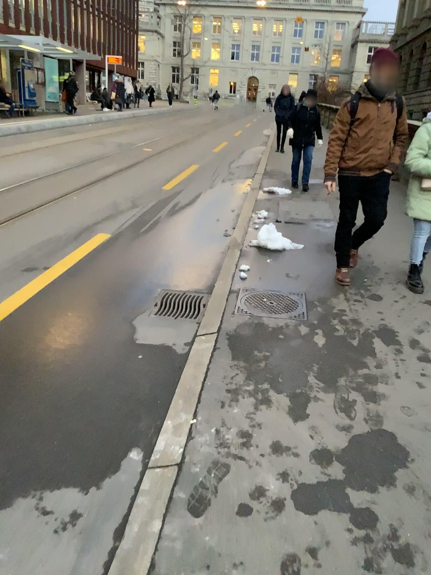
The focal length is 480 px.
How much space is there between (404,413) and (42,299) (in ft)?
8.85

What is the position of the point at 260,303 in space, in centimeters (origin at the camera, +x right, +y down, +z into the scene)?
(35, 17, 360)

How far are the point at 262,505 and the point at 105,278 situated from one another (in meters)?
2.77

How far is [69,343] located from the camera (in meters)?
3.06

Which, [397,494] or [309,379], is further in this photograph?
[309,379]

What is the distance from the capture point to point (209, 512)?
69.2 inches

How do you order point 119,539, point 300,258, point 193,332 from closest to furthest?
1. point 119,539
2. point 193,332
3. point 300,258

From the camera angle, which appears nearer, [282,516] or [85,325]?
[282,516]

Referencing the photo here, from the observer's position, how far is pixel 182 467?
1973mm

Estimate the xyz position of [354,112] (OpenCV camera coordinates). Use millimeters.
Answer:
(1077, -1298, 3674)

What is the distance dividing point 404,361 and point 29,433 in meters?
2.08

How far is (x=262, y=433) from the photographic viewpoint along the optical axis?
2178 mm

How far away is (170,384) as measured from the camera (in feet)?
8.73

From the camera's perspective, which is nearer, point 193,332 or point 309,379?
point 309,379

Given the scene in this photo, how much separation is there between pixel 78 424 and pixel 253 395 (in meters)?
0.88

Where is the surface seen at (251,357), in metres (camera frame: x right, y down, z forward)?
(0.22, 0.45, 2.84)

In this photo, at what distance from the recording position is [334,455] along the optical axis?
2.05 meters

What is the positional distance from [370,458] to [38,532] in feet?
4.44

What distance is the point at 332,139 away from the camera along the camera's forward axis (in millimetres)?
3768

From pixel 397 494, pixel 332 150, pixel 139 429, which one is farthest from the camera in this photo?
pixel 332 150

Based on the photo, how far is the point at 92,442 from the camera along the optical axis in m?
2.20

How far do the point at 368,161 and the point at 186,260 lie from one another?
1918 millimetres

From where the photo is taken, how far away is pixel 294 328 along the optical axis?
127 inches
